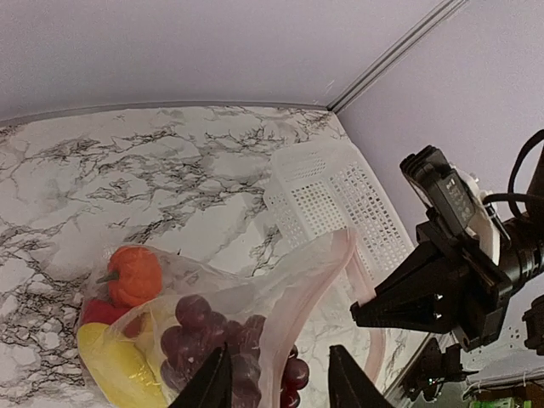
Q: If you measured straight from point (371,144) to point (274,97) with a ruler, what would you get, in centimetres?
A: Close to 32.7 centimetres.
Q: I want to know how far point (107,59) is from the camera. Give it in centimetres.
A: It's roughly 35.8 centimetres from the lens.
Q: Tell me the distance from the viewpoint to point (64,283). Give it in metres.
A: I'd estimate 0.291 metres.
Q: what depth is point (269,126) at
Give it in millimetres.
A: Roughly 643 millimetres from the viewpoint.
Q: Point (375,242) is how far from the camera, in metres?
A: Close to 0.615 metres.
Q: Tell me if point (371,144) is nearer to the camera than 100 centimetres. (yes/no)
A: Yes
